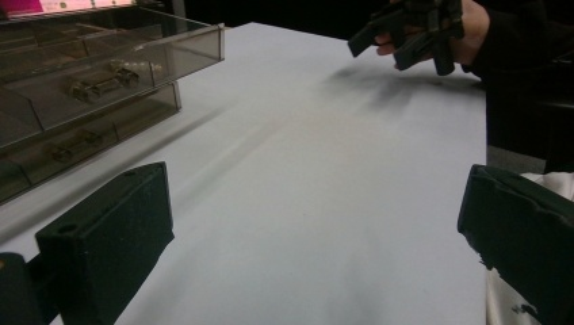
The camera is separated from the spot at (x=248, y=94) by 37 centimetres.
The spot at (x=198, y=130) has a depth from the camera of 29 centimetres.
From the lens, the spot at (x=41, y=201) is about 20 centimetres away.
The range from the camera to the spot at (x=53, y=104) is 15 centimetres.
